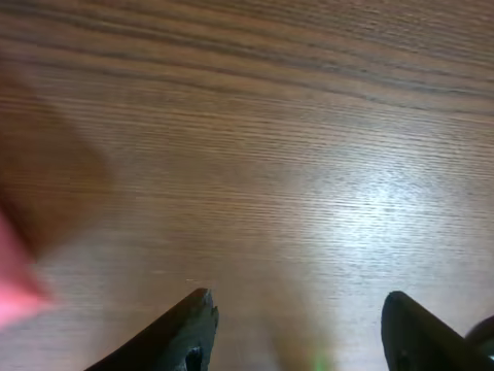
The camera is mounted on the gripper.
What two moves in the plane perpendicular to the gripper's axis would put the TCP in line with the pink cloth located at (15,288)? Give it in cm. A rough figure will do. left 19 / down 8
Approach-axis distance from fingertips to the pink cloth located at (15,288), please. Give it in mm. 97
